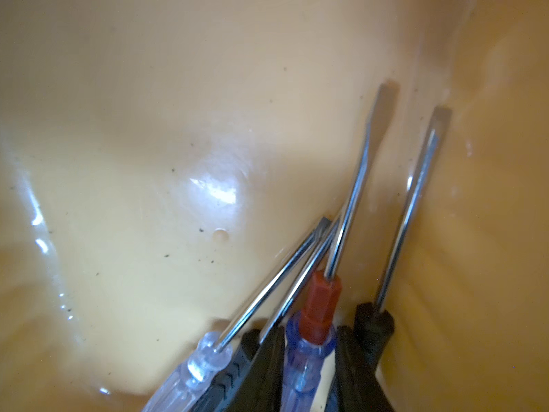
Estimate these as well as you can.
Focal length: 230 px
Up-down offset from the TCP line to the box near [129, 160], per the wrist camera, in centimetres?
6.4 cm up
How far in front of the end effector tip, along its axis, is the box near [129, 160], in centimetres?
1.9 cm
Vertically, in the tool's frame, how far is it from the tool tip's line to the screwdriver near [319, 302], in centimetres?
1.5 cm up
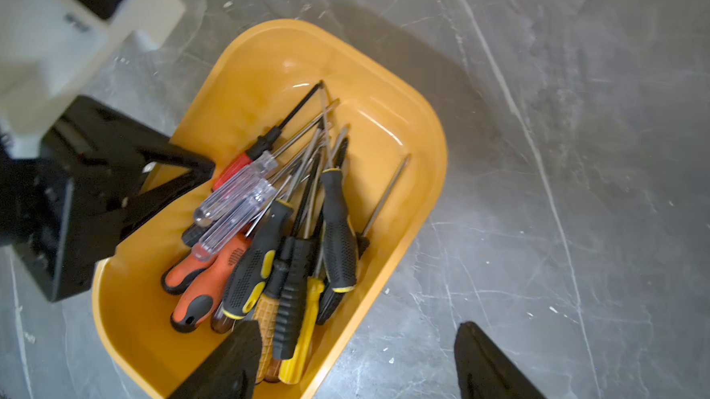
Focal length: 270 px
How far in front of the end effector tip, along its axis, is the handles near [262, 249], in centimetres?
9.8 cm
